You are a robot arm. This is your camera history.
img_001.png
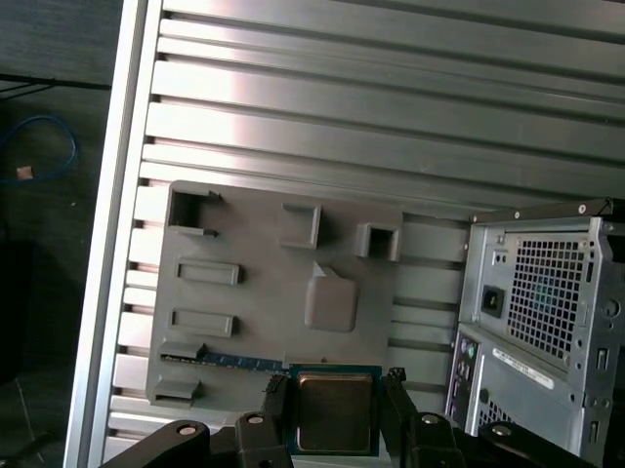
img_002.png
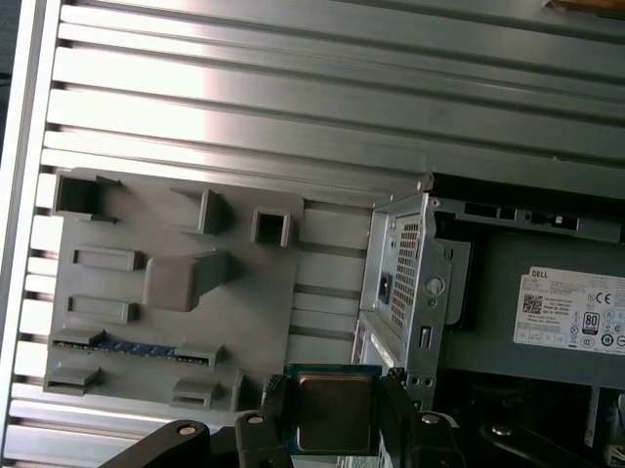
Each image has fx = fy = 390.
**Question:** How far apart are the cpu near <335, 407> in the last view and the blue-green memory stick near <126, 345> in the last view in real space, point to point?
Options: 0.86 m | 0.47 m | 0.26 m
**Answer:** 0.26 m

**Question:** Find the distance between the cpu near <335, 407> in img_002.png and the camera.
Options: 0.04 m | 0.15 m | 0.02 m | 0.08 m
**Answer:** 0.15 m

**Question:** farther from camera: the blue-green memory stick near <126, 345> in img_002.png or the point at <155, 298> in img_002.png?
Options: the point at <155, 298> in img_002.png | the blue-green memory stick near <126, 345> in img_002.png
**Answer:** the blue-green memory stick near <126, 345> in img_002.png

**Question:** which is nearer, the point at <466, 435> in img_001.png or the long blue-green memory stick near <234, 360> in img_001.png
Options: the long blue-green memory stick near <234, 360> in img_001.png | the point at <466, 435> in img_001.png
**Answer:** the point at <466, 435> in img_001.png

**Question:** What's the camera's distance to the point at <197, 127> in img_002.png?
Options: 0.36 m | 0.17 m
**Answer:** 0.36 m

